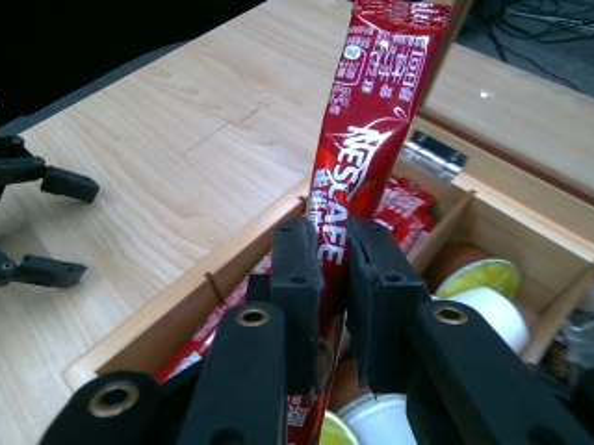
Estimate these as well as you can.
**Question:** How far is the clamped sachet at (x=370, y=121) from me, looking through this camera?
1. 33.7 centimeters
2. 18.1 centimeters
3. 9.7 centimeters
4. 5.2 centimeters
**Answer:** 3. 9.7 centimeters

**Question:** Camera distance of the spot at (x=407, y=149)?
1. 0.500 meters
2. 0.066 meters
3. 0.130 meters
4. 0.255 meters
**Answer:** 4. 0.255 meters

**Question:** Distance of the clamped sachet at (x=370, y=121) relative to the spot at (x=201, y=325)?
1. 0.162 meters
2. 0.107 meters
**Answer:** 1. 0.162 meters

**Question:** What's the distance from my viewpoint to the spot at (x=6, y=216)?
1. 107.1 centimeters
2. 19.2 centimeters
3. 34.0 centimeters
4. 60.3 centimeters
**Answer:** 3. 34.0 centimeters

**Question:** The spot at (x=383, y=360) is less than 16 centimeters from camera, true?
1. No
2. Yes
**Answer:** 2. Yes

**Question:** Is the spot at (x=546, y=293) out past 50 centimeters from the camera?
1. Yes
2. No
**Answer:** 2. No

